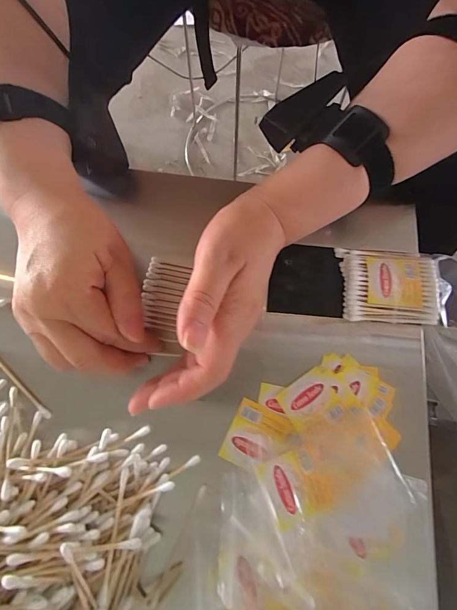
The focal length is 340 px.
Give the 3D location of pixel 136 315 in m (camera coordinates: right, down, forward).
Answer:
(-0.061, 0.005, 0.230)

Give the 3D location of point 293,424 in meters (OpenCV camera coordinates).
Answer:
(0.048, 0.084, 0.258)

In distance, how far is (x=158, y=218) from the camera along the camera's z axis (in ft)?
1.071

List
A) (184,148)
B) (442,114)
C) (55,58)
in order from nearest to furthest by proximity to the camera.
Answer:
(442,114) → (55,58) → (184,148)

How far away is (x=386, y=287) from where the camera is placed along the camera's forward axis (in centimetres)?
26.6

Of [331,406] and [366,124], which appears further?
[331,406]

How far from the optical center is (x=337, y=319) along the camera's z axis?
0.906 feet

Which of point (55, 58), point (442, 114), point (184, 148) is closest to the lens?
point (442, 114)

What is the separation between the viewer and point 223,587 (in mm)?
224

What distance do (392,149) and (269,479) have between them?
23.8cm

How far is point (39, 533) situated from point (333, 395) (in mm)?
204

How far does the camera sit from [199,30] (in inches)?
15.27

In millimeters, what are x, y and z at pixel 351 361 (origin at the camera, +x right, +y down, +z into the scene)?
(96, 41, 267)

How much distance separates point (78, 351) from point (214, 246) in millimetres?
111

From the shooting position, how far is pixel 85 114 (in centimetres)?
26.4

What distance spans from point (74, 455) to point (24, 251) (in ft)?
0.460

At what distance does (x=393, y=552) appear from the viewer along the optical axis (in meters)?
0.239

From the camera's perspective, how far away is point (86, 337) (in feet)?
0.740

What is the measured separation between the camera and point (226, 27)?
1.257 ft

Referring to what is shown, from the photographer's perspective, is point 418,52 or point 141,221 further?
point 141,221

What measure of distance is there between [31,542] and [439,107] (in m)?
0.367

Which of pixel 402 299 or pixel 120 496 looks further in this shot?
pixel 402 299

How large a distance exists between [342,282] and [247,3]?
14.30 inches
